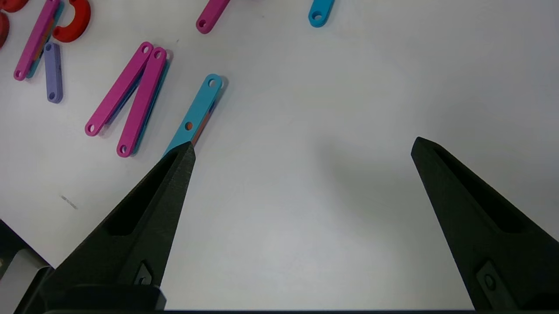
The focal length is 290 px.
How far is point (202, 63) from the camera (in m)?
0.31
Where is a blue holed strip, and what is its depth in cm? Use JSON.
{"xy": [55, 22], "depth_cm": 39.1}
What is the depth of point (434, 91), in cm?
23.9
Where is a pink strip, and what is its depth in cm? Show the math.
Pixel: (99, 118)
Edge pixels: (88, 135), (150, 44)
Apparent size = sqrt((150 - 88)^2 + (135 - 44)^2) = 110 px
Physical size: about 13.0 cm
Distance from the camera = focal length * physical size / apparent size = 290 * 13.0 / 110 = 34.3 cm
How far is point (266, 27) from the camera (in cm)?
29.4
